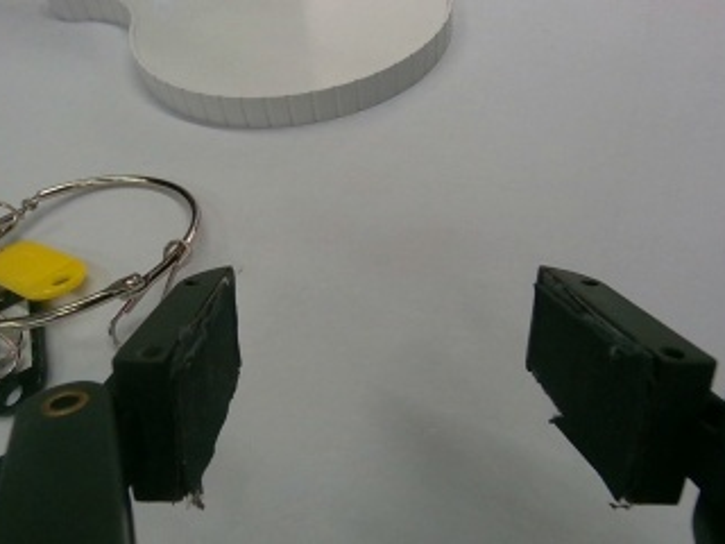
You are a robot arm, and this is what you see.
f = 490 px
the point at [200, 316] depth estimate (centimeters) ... 7.8
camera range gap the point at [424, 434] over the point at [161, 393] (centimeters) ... 7.2
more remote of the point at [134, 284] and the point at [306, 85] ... point at [306, 85]
